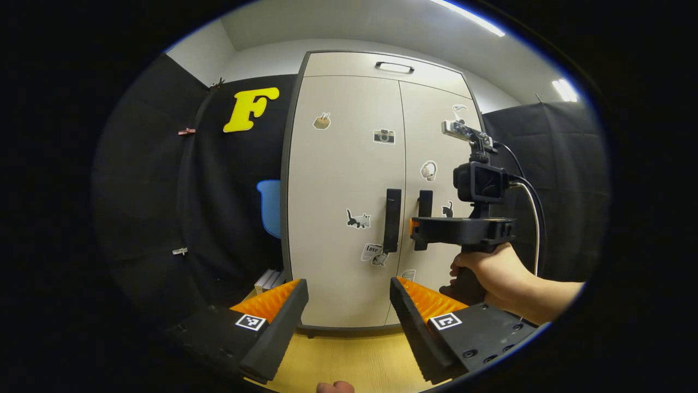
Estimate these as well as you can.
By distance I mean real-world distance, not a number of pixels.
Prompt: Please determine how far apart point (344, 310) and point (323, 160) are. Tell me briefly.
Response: Around 44.2cm.

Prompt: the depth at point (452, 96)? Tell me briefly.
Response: 35.8cm or so.

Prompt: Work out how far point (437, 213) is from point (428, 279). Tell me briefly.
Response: It comes to 20.6cm.

